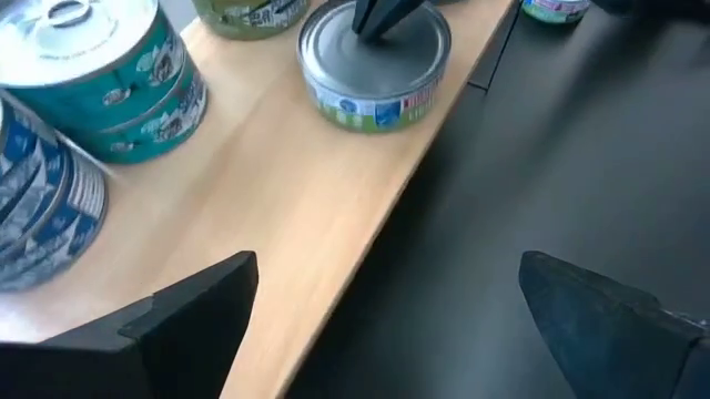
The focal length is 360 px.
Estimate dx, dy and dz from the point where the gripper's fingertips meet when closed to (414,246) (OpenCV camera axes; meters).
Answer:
(0.042, 0.021, 0.222)

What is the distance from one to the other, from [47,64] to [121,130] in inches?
1.52

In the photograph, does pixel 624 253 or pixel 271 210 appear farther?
pixel 624 253

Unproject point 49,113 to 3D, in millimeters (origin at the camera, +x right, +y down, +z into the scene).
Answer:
(-146, -42, 168)

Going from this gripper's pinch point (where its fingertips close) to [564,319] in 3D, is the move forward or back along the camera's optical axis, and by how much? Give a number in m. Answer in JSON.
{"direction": "back", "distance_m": 0.023}

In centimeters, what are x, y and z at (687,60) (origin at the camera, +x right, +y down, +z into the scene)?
(37.7, -16.4, 40.8)

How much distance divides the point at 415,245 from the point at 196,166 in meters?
0.201

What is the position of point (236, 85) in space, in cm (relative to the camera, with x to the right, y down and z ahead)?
(-7.9, -7.6, 23.2)

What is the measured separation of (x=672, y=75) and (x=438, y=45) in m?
0.374

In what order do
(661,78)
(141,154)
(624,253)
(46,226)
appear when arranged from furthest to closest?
(661,78) > (624,253) > (141,154) > (46,226)

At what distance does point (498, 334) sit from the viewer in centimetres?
29.6

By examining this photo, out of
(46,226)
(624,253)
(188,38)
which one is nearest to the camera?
(46,226)

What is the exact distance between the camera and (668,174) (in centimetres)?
34.9

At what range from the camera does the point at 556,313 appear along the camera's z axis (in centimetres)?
9.0

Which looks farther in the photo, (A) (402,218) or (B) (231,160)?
(A) (402,218)

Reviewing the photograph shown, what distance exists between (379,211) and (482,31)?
150 mm

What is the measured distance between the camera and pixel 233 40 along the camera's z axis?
249 millimetres

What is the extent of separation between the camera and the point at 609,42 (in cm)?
42.5

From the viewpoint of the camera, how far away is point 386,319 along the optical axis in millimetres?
306

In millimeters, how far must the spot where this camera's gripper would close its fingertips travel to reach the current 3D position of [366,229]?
79

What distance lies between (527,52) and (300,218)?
37.9 centimetres

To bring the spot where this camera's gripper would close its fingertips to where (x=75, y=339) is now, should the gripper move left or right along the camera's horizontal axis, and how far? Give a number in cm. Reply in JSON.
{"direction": "left", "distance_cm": 5.5}

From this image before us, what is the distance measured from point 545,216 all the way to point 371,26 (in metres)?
0.248

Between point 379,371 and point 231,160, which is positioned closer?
point 231,160

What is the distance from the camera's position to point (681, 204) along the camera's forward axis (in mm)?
335

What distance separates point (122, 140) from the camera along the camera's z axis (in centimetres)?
19.0

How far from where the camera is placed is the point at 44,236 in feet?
0.542
